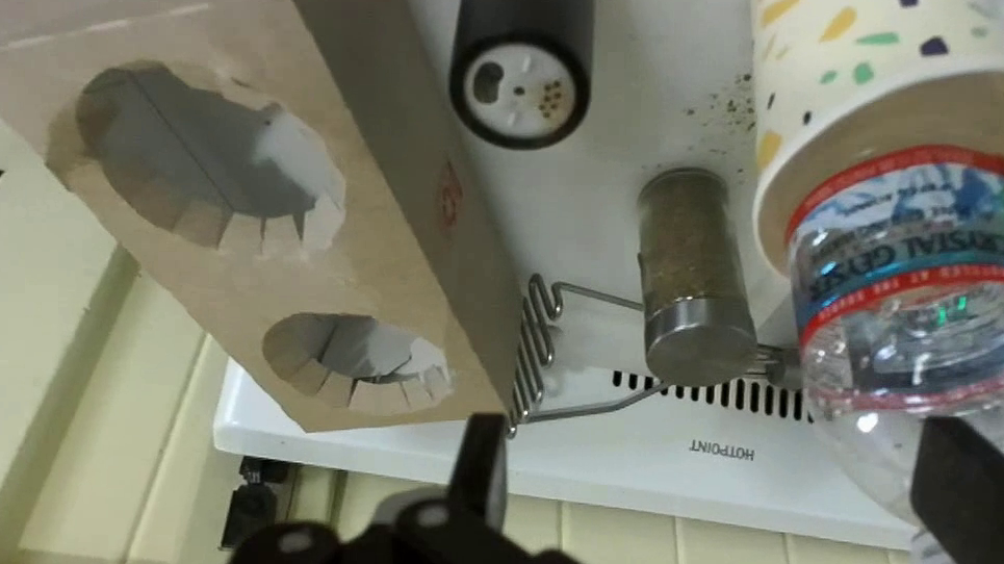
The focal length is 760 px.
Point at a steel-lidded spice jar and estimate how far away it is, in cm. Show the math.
Pixel: (692, 265)
Opposite edges: (642, 281), (741, 274)
Apparent size = sqrt((741 - 642)**2 + (281 - 274)**2) = 99 px
Real size ~ 4.0 cm
Depth = focal length * real size / apparent size = 760 * 4.0 / 99 = 30.7 cm
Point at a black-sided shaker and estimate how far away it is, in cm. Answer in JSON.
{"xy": [520, 88], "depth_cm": 20.2}
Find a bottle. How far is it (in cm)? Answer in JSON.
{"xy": [933, 265], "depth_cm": 16.7}
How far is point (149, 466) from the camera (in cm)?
45.8
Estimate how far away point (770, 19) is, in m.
0.23
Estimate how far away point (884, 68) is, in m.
0.18
